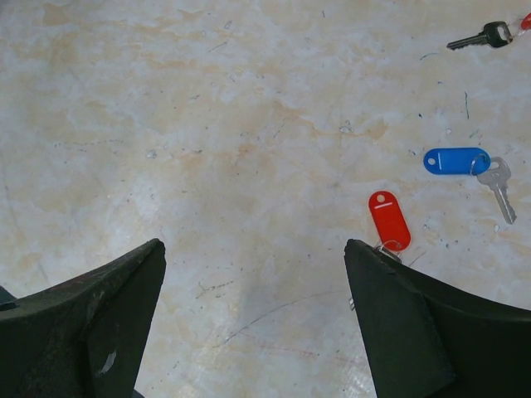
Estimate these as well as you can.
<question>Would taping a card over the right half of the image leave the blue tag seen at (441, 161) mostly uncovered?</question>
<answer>no</answer>
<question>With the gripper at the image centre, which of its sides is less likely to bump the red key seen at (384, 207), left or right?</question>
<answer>left</answer>
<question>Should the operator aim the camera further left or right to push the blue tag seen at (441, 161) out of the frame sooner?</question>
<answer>left</answer>
